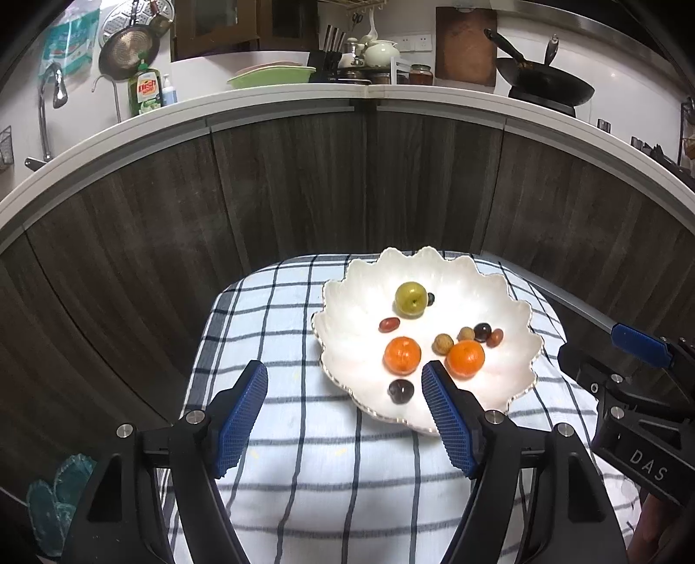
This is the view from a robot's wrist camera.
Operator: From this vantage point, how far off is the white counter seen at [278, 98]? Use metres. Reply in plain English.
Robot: Seen from the camera, the white counter lies at a depth of 0.422m.
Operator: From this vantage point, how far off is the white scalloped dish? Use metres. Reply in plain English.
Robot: Seen from the camera, the white scalloped dish lies at a depth of 0.359m.
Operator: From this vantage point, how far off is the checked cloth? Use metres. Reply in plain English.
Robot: Seen from the camera, the checked cloth lies at a depth of 0.374m.
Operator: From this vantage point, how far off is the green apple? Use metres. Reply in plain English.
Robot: Seen from the camera, the green apple lies at a depth of 0.358m.
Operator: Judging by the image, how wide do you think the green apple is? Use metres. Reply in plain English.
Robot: The green apple has a width of 0.049m.
